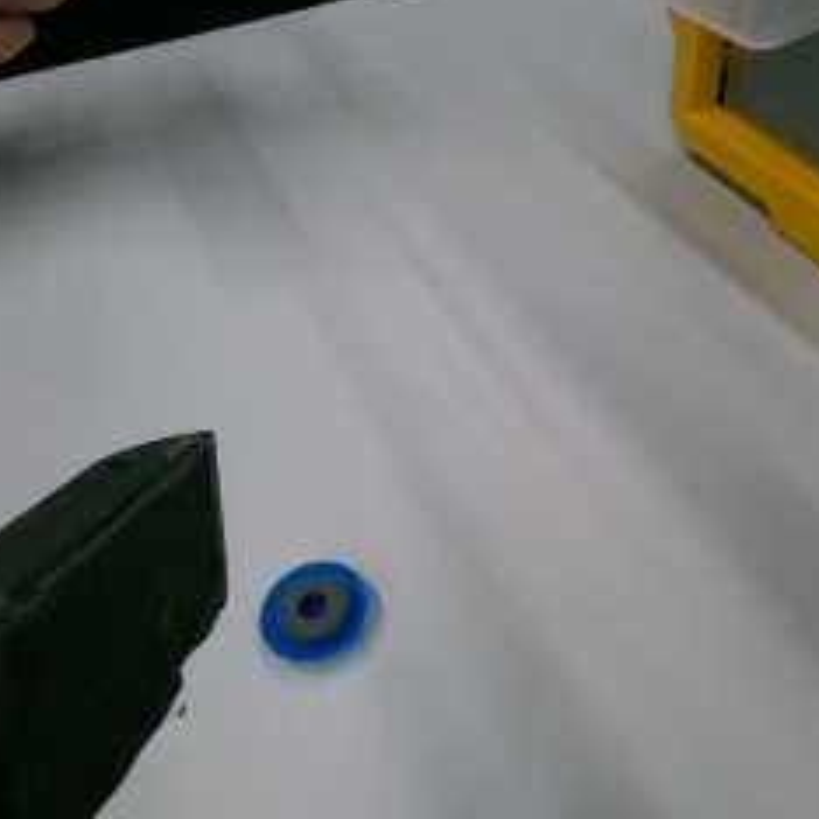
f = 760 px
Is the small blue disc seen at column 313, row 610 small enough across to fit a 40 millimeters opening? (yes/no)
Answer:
Yes
